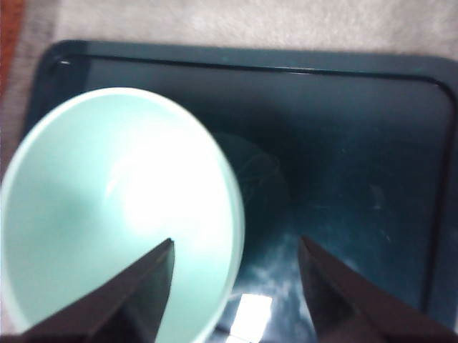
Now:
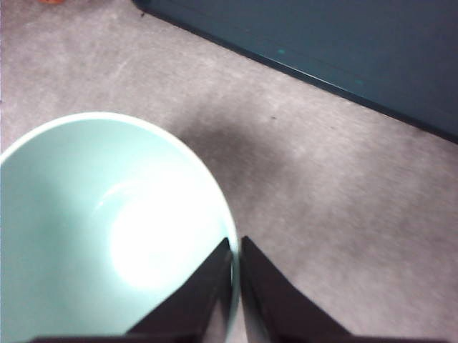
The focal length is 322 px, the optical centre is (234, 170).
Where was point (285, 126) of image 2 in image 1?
out of view
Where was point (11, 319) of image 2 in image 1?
out of view
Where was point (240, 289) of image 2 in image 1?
on the gripper
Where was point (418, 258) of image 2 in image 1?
out of view
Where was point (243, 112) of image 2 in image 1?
out of view
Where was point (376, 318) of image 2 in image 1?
out of view
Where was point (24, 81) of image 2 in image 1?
out of view
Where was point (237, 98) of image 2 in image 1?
out of view
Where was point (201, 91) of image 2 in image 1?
out of view
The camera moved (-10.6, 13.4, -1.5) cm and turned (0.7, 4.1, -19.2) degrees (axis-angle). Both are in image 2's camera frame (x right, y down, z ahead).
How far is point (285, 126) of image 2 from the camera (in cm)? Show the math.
Same point in image 1: out of view, so can't triangulate
Depth by eye ≈ 18.9 cm
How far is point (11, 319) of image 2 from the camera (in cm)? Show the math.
Same point in image 1: out of view, so can't triangulate
Depth by eye ≈ 14.2 cm
